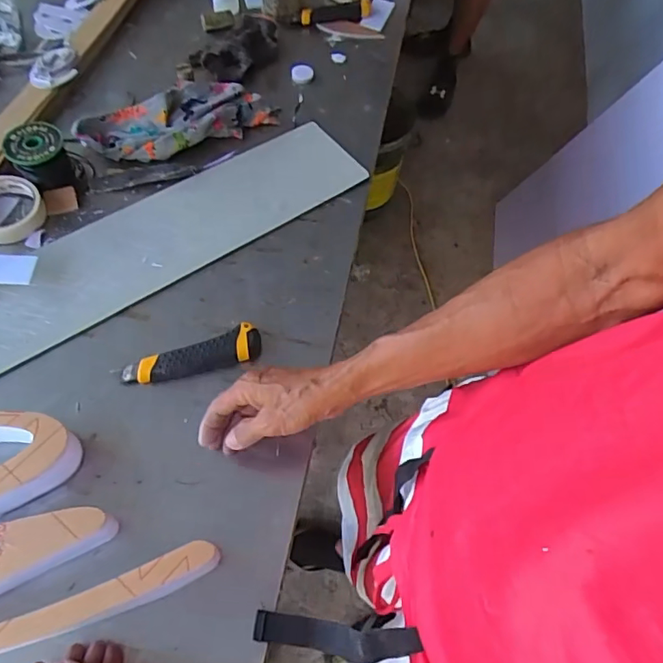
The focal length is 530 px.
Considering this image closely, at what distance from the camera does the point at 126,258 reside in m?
0.65

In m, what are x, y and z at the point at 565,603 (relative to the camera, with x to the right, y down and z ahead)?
(0.110, 0.128, 0.244)

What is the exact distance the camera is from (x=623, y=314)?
375mm

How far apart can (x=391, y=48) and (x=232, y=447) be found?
0.74 m

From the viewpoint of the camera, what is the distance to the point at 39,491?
51.5cm

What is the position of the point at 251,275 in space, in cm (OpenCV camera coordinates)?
(-9.9, -7.0, 65.7)

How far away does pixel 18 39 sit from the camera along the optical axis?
2.753 ft

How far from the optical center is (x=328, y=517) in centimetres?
124.0

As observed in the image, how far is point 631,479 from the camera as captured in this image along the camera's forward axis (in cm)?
21.2

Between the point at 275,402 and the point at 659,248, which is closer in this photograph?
the point at 659,248

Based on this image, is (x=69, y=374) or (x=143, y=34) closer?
(x=69, y=374)

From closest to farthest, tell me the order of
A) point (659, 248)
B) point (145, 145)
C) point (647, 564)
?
1. point (647, 564)
2. point (659, 248)
3. point (145, 145)

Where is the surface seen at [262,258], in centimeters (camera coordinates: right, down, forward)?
(-8.7, -9.2, 67.3)

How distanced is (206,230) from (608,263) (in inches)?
18.76

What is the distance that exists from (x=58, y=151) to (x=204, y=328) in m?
0.30

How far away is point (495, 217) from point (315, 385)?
145.8 cm

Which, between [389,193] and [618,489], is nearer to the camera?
[618,489]

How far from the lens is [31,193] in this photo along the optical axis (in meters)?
0.69

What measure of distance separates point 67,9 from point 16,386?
0.68 metres

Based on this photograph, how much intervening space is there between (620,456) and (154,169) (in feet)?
2.20

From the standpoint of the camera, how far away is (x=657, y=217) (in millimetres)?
312

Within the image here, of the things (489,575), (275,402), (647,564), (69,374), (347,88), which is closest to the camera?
(647,564)

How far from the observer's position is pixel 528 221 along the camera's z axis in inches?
67.89
